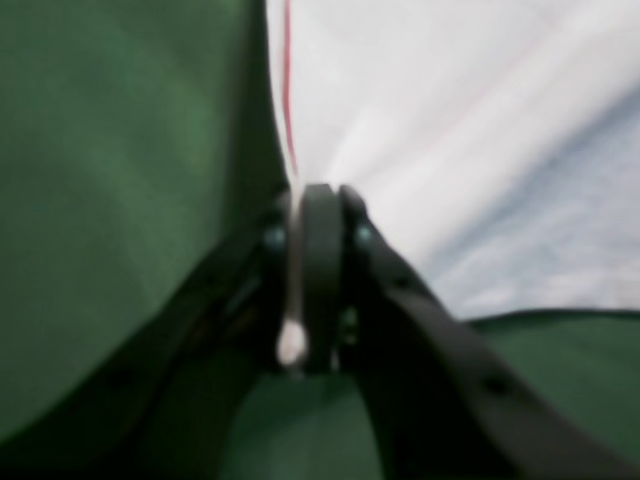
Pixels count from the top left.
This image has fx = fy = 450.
If you measured from the camera, would the point at column 411, row 341 or the point at column 242, row 131 be closer?
[A] the point at column 411, row 341
[B] the point at column 242, row 131
[A]
Which of the two, the point at column 301, row 84 or the point at column 633, row 41, is further from the camera?
[A] the point at column 633, row 41
[B] the point at column 301, row 84
[A]
Along the viewing direction, how far away is the point at column 222, row 83?
[A] 10.7 cm
[B] 28.0 cm
[C] 17.3 cm
[D] 45.3 cm
[C]
